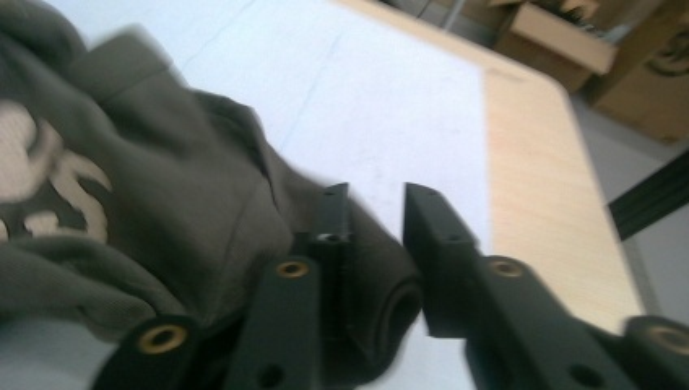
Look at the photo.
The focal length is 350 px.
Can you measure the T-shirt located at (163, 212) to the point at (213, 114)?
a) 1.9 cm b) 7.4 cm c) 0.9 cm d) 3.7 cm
b) 7.4 cm

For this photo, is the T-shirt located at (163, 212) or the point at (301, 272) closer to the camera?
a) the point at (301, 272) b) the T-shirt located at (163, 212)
a) the point at (301, 272)

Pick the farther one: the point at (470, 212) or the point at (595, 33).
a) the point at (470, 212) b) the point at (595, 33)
b) the point at (595, 33)

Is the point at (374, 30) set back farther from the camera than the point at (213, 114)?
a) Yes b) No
a) Yes

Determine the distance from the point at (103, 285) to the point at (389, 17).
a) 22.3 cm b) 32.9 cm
b) 32.9 cm

